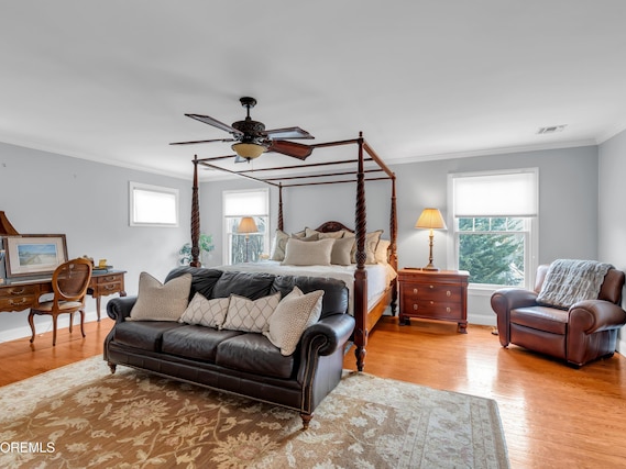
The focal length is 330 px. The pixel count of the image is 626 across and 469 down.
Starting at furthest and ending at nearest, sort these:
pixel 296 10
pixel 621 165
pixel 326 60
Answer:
pixel 621 165, pixel 326 60, pixel 296 10

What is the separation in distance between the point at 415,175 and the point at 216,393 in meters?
4.14

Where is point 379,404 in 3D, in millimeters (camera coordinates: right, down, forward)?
(503, 1312, 2590)

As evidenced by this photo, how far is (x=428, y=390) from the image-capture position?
9.32ft

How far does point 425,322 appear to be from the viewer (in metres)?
5.05

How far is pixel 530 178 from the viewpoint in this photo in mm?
4707

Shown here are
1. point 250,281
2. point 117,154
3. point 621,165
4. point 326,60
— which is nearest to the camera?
point 326,60

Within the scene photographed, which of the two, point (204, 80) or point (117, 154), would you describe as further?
point (117, 154)

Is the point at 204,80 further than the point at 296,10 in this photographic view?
Yes

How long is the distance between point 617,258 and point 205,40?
4735 mm

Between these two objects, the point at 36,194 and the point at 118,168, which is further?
the point at 118,168

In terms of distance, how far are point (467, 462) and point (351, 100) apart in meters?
2.79

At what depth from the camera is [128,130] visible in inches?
147

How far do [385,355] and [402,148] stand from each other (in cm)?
279

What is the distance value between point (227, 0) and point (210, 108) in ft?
4.92

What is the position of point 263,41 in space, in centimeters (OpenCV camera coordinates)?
(-31, -120, 205)

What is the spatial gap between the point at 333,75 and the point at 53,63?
1.99 meters

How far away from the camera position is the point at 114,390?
272 centimetres

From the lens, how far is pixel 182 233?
21.3 feet

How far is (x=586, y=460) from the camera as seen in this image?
80.1 inches

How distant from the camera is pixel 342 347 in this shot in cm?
281

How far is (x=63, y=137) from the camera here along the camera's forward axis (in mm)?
3977

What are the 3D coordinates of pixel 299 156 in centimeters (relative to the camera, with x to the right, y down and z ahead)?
(-14, -78, 334)
